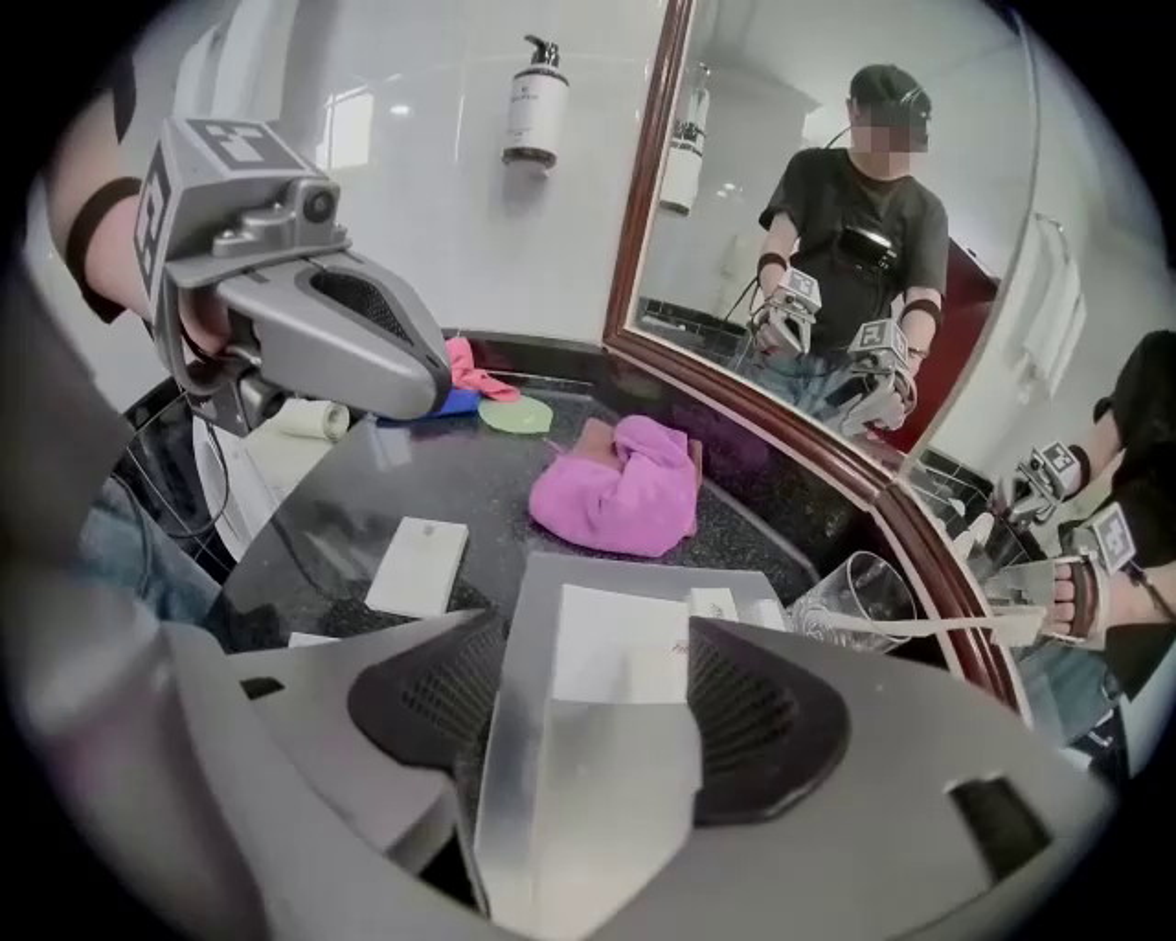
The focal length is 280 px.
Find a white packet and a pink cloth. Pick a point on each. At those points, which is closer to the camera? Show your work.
White packet: at (621, 644), depth: about 13.6 cm
Pink cloth: at (621, 489), depth: about 24.5 cm
Comparison: 13.6 < 24.5
Closer: white packet
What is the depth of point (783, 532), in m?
0.274
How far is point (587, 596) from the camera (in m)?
0.152
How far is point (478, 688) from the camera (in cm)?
7.9
